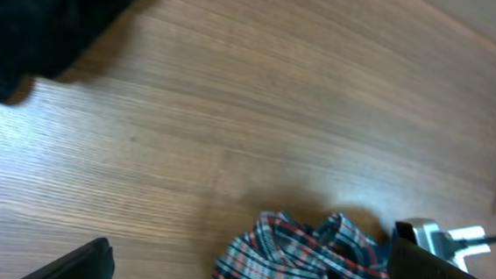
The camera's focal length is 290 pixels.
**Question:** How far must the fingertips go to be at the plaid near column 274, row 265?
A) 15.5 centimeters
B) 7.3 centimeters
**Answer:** A

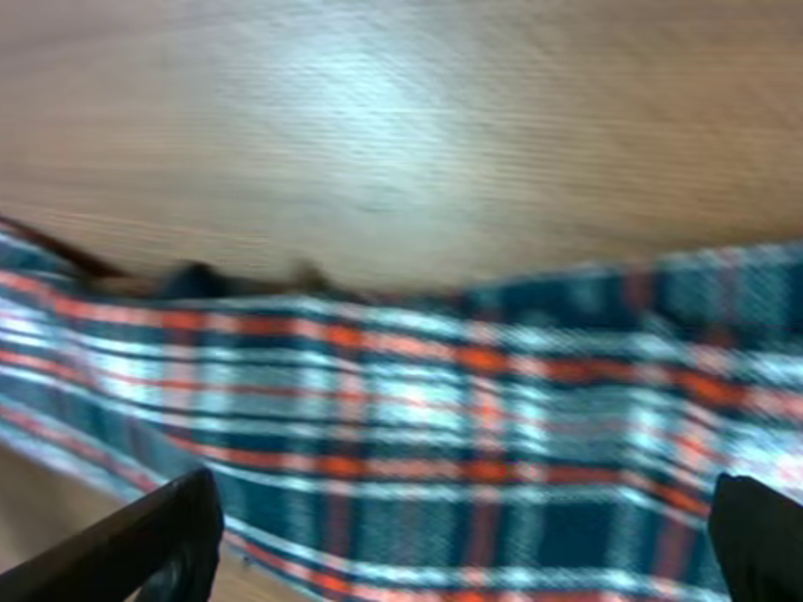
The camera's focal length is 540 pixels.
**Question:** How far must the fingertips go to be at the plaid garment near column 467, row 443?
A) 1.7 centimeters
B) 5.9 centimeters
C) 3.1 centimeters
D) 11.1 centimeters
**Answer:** B

